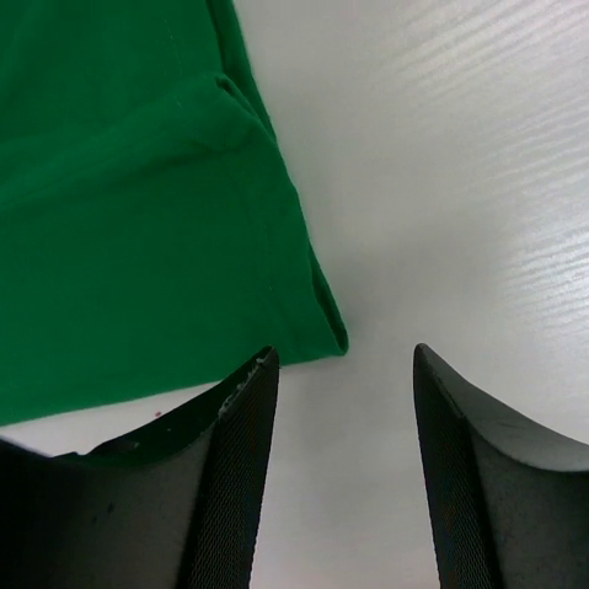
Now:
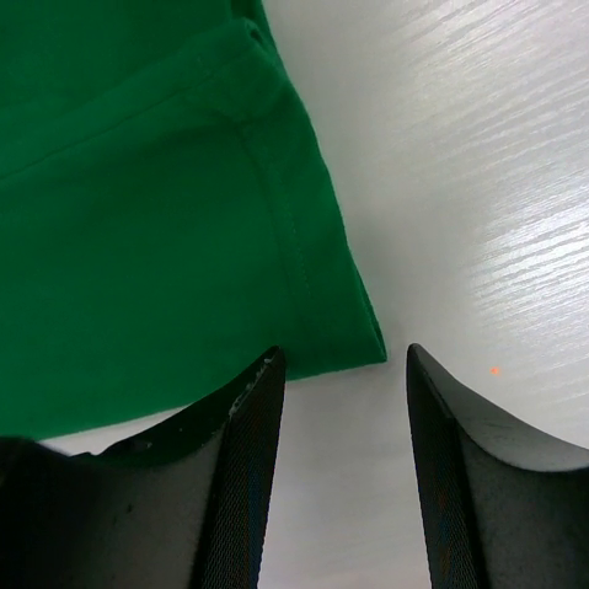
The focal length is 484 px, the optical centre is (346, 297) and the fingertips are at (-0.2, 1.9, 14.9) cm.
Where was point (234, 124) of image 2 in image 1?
[215, 152]
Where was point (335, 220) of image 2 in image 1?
[301, 232]
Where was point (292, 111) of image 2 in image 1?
[260, 142]
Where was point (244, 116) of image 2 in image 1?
[221, 146]
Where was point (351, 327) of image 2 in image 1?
[316, 325]
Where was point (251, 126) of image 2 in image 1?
[229, 154]
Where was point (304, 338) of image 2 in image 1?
[276, 332]
